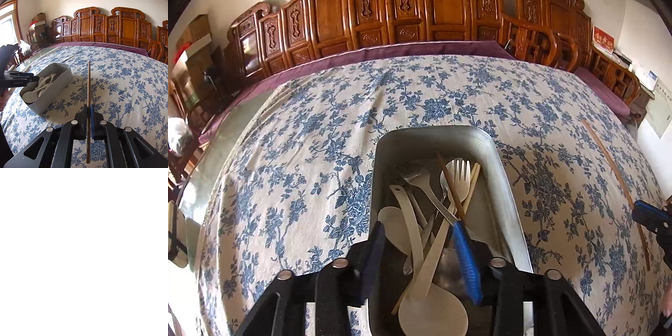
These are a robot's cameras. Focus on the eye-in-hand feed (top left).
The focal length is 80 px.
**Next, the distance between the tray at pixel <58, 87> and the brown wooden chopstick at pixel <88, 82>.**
They're about 137 millimeters apart.

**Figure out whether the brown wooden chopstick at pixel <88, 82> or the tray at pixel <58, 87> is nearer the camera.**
Should be the brown wooden chopstick.

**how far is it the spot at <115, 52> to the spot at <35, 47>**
About 1754 millimeters apart.

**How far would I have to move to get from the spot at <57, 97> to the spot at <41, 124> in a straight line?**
They're about 106 millimeters apart.

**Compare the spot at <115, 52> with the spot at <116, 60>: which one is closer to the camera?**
the spot at <116, 60>

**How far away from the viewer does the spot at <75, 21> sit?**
1153 millimeters from the camera.

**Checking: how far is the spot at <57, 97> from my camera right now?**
Roughly 256 millimeters from the viewpoint.

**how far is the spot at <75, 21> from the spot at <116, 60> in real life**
1341 millimeters or so.

